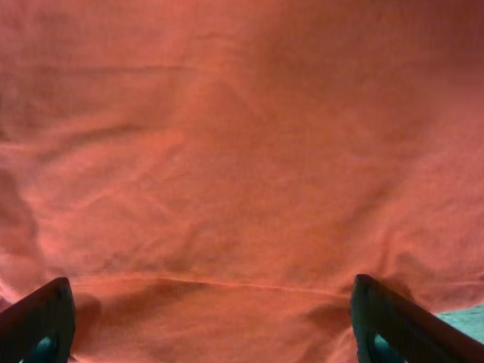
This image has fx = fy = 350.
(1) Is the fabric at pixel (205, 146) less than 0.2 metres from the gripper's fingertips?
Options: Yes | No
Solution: Yes
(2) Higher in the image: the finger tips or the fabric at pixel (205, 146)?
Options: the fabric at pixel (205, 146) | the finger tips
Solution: the fabric at pixel (205, 146)
